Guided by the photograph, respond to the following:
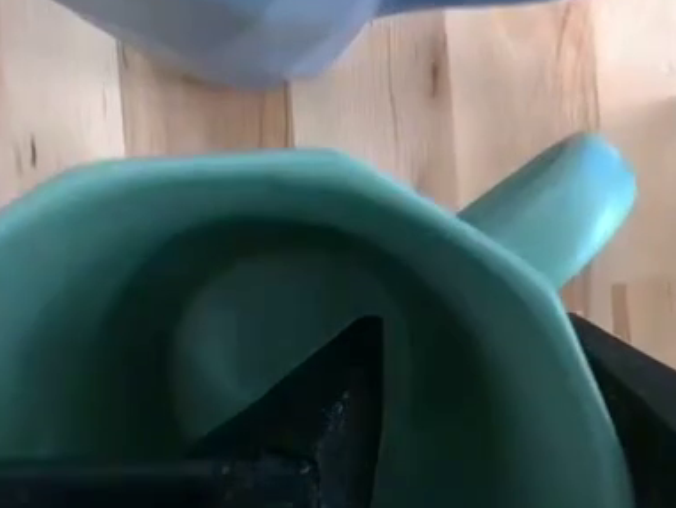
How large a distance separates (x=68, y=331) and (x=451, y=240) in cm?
6.0

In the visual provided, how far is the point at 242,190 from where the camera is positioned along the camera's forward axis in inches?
2.75

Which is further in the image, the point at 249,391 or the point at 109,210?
the point at 249,391

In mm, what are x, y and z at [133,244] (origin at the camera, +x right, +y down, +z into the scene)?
(-28, -1, 85)

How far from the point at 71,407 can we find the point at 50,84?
9.5 cm

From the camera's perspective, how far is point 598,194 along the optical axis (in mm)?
83

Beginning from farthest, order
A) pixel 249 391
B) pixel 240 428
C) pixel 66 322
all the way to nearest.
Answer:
pixel 249 391 > pixel 66 322 > pixel 240 428

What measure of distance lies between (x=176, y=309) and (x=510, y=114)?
102mm

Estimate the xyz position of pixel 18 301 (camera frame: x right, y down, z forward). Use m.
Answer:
(-0.039, 0.006, 0.076)

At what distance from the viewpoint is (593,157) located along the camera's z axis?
0.281ft

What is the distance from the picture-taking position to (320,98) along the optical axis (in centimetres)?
15.8

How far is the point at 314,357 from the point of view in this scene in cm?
8.5

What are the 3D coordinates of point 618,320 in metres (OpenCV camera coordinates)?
(0.083, 0.020, 0.160)

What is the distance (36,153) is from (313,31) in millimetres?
88

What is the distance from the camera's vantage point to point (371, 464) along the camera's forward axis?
9.0cm

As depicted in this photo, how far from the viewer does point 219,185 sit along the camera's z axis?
0.219ft

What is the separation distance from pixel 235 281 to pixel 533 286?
3.06 inches

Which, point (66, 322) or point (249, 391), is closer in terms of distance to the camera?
point (66, 322)

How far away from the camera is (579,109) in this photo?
6.22 inches

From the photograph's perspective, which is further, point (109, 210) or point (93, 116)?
point (93, 116)

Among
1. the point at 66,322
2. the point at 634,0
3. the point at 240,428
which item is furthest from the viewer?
the point at 634,0

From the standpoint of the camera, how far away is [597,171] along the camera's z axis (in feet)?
0.277
